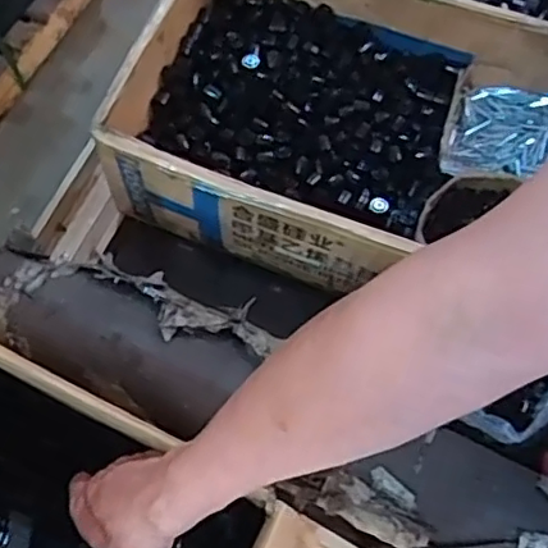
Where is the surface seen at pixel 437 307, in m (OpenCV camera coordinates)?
(0.079, 0.016, 0.359)

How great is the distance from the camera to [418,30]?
2.985 ft

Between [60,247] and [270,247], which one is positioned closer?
[270,247]

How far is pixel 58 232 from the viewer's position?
3.216 ft

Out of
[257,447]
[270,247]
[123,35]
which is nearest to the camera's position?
[257,447]

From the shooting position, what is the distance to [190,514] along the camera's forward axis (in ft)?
1.553

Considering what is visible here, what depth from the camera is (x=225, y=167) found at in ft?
2.930

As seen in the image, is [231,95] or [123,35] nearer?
[231,95]

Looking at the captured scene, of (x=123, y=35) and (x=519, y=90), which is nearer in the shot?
(x=519, y=90)

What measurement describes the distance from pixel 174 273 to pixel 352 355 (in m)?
0.607

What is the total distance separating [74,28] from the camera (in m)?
2.009

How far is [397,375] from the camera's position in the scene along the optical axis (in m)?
0.380

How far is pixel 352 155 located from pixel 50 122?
113.4 centimetres

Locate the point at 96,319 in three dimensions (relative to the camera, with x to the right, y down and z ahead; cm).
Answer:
(-16.8, 4.2, 67.2)

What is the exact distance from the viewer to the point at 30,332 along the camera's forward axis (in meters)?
0.673

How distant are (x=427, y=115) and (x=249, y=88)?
23.0cm

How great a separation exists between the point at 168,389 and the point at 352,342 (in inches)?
12.40

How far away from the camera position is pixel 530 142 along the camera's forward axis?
89.5 cm

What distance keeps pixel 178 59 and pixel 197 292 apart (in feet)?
1.006

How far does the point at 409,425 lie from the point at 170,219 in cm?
53.8

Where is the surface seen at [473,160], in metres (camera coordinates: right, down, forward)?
(0.244, -0.141, 0.898)

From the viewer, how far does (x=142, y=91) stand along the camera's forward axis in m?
0.886

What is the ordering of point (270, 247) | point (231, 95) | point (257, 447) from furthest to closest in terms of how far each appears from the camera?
point (231, 95) → point (270, 247) → point (257, 447)
